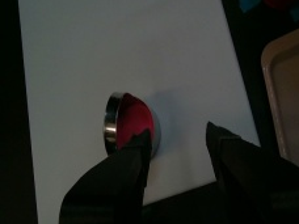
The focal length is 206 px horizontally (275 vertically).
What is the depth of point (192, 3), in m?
0.245
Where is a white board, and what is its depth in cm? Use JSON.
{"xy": [119, 38], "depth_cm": 25.7}
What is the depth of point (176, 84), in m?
0.236
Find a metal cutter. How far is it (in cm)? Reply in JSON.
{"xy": [129, 125], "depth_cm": 21.3}
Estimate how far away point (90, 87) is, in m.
0.256
